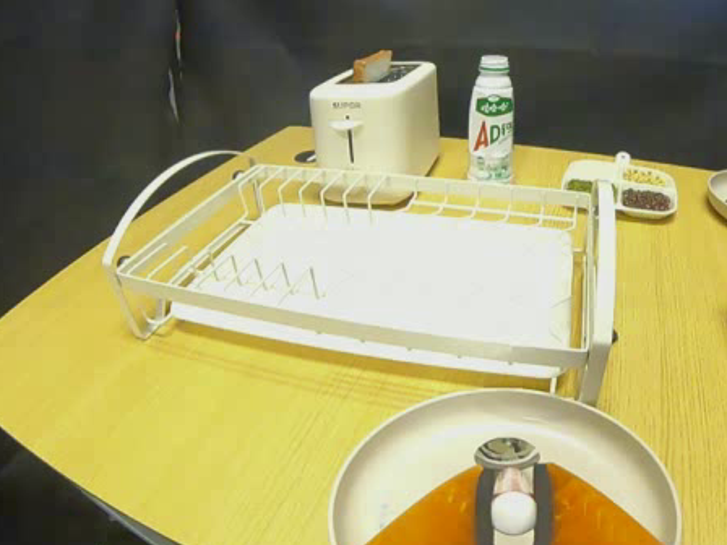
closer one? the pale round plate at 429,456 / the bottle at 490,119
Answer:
the pale round plate
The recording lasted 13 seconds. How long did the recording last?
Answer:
13 seconds
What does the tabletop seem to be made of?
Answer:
It seems to be made of light yellowish wood.
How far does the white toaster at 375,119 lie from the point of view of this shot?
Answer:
roughly 58.4 cm
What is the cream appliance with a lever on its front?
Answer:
A toaster
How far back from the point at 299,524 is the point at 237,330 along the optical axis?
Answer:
roughly 17.6 cm
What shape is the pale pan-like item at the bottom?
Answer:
Round
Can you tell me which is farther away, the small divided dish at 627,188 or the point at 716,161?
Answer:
the point at 716,161
